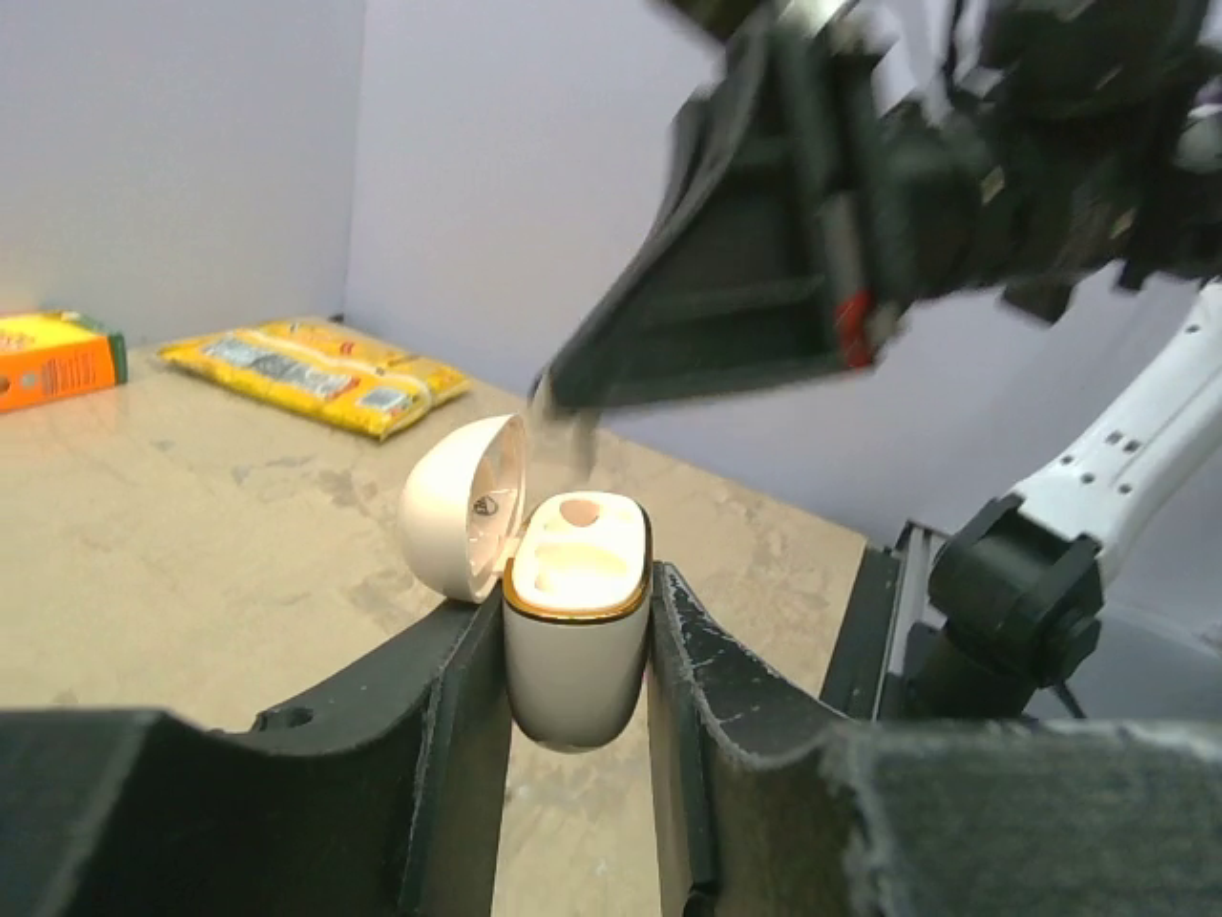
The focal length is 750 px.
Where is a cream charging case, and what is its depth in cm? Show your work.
Position in the image: (575, 568)
Edge pixels: (452, 432), (637, 699)
Apparent size = √((637 - 452)² + (699 - 432)²) = 325 px
Actual size ≈ 5.1 cm
Distance = focal length × actual size / apparent size = 750 × 5.1 / 325 = 11.8 cm
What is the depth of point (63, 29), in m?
0.572
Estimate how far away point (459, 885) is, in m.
0.083
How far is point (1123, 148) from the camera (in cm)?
24.0
